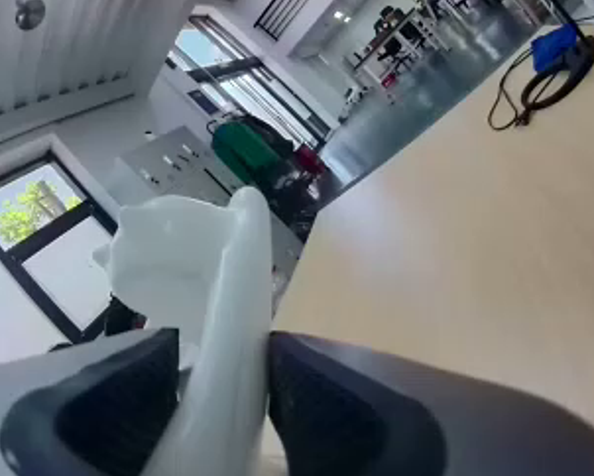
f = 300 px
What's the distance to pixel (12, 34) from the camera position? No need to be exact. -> approximately 4ft
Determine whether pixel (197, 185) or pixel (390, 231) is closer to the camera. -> pixel (390, 231)
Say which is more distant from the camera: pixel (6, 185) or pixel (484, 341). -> pixel (6, 185)
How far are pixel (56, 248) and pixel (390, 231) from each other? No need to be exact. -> approximately 8ft
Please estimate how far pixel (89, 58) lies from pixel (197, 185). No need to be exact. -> approximately 5ft
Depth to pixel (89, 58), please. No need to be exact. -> approximately 6ft
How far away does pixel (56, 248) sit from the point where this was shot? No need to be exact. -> approximately 6ft
